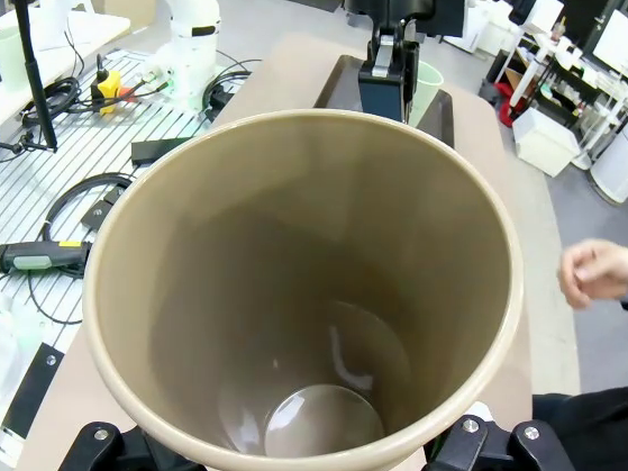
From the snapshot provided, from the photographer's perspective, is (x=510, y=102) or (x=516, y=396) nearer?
(x=516, y=396)

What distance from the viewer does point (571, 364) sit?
1621mm

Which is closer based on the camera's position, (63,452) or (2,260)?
(63,452)

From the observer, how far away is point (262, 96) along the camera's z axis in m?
0.78

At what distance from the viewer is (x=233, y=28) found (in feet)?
9.36

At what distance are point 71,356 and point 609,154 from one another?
3445 millimetres

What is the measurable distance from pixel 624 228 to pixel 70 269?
11.139ft

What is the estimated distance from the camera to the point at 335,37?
10.227 ft

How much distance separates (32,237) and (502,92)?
3.38m

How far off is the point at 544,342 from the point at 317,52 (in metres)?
1.61

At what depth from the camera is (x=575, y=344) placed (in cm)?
170.1

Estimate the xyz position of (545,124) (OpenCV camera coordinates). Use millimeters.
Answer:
(1604, -786, 2454)

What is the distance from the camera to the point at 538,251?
80.84 inches

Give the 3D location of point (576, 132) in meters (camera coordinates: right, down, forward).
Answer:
(2.145, -0.865, 2.787)

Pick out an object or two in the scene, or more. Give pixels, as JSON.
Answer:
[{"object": "cup", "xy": [309, 310]}]

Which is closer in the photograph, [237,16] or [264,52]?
[264,52]

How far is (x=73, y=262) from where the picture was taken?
585 millimetres

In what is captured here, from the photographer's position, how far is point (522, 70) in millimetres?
3052
